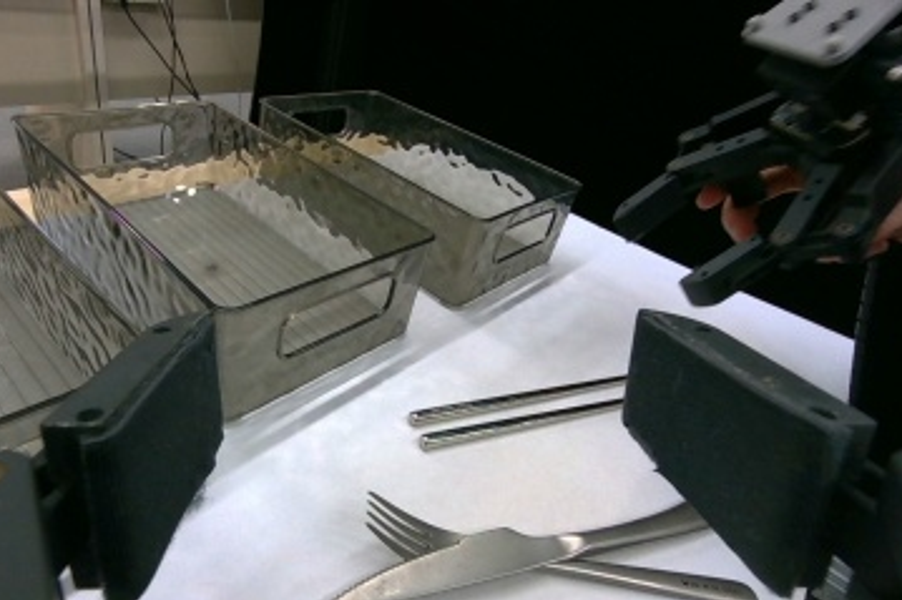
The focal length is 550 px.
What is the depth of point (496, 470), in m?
0.291
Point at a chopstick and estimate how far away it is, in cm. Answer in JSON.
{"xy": [466, 407], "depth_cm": 32.4}
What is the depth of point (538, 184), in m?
0.492
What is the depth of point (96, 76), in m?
1.473
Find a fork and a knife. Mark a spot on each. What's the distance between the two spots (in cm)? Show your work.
Fork: at (413, 535), depth: about 24.5 cm
Knife: at (498, 553), depth: about 24.0 cm
Gap in the image plane: about 3.8 cm
Depth gap = 24.5 - 24.0 = 0.5 cm
Distance = sqrt(gap in the image plane^2 + depth gap^2) = sqrt(3.8^2 + 0.5^2) = 3.8 cm
